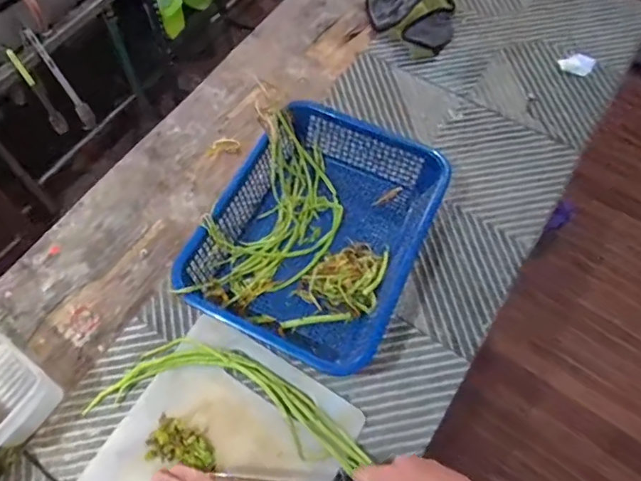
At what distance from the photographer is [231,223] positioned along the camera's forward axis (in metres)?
0.688

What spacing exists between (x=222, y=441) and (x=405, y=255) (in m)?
0.343

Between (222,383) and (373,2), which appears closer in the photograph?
(222,383)

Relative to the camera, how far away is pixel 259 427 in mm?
607

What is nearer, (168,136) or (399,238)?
(399,238)

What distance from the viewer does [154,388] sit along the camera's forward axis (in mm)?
621

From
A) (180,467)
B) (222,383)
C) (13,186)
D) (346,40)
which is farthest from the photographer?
(13,186)

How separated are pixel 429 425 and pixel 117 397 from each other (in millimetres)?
388

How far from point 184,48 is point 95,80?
39.0 cm

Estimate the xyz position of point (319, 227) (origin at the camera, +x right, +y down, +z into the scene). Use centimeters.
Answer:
(-0.2, -1.9, 72.4)

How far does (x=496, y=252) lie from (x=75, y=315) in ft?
1.953

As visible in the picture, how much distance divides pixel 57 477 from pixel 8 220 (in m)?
1.089

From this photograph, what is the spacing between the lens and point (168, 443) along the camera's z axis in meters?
0.583

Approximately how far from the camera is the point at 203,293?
0.633 metres

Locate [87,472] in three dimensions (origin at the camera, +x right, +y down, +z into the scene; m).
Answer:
(-0.274, 0.272, 0.576)

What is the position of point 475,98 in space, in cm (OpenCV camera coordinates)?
(25.7, -23.6, 85.6)

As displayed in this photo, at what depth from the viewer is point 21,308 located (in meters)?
0.666

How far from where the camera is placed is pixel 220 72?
0.845m

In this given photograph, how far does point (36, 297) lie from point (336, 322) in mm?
414

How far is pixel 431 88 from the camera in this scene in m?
0.870

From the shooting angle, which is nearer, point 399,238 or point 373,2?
point 399,238

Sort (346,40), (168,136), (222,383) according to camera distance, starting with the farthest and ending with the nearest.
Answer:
(346,40)
(168,136)
(222,383)

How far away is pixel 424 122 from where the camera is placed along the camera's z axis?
83.9 cm
